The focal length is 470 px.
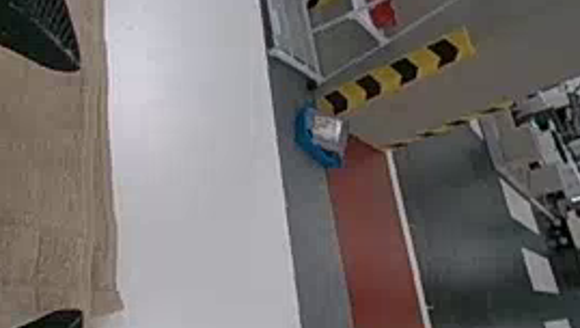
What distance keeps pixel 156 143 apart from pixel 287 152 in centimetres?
174.4

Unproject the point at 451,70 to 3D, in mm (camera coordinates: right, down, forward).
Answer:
(760, -441, 2271)

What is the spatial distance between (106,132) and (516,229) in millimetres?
6740

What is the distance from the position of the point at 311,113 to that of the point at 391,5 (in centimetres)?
60.9

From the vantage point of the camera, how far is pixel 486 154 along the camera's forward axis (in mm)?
6209

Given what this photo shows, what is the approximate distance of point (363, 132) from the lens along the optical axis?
277.0 centimetres

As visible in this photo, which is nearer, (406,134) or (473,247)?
(406,134)

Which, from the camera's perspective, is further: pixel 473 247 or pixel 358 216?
pixel 473 247

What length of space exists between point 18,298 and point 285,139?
1921 mm

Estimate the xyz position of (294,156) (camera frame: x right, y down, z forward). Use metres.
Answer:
(0.016, -0.032, 2.146)

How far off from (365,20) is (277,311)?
1843mm

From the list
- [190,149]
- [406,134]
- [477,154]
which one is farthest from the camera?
[477,154]

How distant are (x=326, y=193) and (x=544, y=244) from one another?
6947 millimetres

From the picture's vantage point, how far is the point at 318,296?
193.1cm

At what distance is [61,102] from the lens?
0.292 meters

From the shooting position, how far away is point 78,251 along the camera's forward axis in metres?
0.259

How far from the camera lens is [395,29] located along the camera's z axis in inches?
87.49

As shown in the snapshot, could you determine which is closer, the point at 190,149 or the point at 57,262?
the point at 57,262

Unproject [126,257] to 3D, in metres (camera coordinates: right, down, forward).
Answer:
(-0.113, 0.064, 0.313)

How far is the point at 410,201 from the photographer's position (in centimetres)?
322.9

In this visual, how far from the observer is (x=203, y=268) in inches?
14.39

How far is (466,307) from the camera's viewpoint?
3.476 meters

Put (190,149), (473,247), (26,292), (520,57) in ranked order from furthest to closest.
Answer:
1. (473,247)
2. (520,57)
3. (190,149)
4. (26,292)
